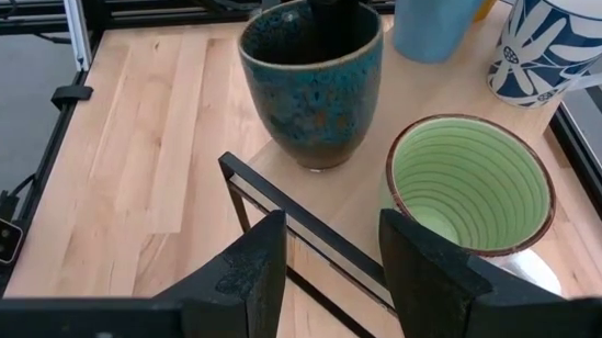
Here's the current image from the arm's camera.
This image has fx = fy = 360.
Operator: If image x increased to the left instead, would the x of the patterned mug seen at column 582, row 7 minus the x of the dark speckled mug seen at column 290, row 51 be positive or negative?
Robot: negative
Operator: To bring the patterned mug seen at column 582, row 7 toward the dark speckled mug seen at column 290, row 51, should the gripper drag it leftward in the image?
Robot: yes
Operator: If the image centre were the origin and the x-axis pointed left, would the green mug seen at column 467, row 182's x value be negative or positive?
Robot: negative
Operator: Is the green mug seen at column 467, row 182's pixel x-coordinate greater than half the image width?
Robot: yes
